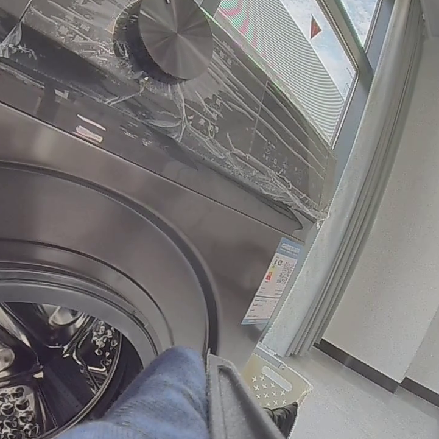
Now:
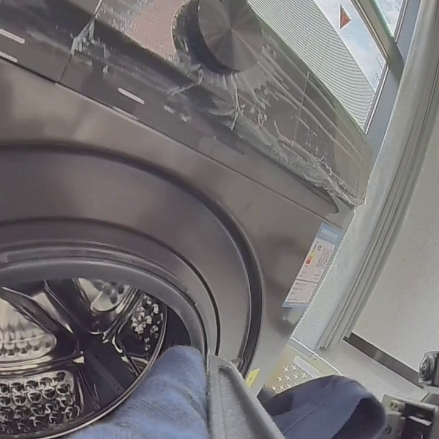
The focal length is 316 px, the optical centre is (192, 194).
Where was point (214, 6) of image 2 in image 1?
[159, 9]
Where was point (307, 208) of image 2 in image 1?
[266, 223]
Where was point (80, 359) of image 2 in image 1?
[40, 374]
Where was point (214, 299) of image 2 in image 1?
[167, 319]
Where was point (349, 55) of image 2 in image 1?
[320, 64]
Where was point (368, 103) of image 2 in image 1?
[336, 113]
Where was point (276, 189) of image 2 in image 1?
[230, 204]
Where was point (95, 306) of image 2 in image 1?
[54, 320]
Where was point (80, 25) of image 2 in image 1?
[5, 30]
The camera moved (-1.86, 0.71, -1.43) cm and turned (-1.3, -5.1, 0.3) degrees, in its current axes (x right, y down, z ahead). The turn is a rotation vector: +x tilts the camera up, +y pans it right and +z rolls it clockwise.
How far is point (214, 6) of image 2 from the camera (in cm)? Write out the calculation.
In image 1: (159, 9)
Lens distortion: too large to triangulate
Depth by eye ≈ 18.2 cm
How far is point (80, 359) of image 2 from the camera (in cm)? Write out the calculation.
In image 1: (40, 374)
Lens distortion: too large to triangulate
Depth by eye ≈ 54.9 cm
